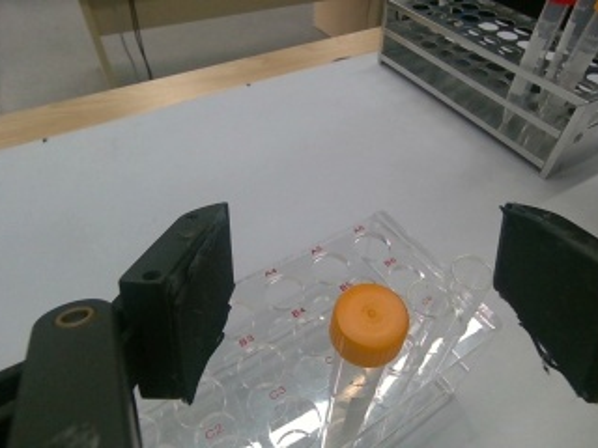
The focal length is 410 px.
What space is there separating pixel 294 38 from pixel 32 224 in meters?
2.139

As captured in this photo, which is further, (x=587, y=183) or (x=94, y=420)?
(x=587, y=183)

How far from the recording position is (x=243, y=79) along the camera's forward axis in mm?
489

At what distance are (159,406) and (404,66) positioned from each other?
412mm

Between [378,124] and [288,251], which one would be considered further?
[378,124]

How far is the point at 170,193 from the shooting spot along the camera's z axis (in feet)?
1.056

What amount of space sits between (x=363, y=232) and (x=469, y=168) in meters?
0.190

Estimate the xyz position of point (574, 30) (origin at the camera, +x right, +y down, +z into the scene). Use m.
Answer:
(0.225, -0.158, 0.315)

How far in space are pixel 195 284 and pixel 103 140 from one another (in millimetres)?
340

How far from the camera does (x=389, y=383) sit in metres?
0.148

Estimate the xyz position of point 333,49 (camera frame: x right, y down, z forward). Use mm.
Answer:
(48, -236, 546)

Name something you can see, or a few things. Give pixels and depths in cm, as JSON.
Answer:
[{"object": "orange-capped tube", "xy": [370, 327], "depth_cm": 10.5}]

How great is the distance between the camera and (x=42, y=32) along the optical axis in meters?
2.246

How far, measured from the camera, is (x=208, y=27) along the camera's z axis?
2261 mm

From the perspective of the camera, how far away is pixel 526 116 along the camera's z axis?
0.325 m

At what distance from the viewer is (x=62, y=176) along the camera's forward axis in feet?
1.102

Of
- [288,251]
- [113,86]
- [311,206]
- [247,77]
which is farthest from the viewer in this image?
[113,86]

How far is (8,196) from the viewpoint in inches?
12.60
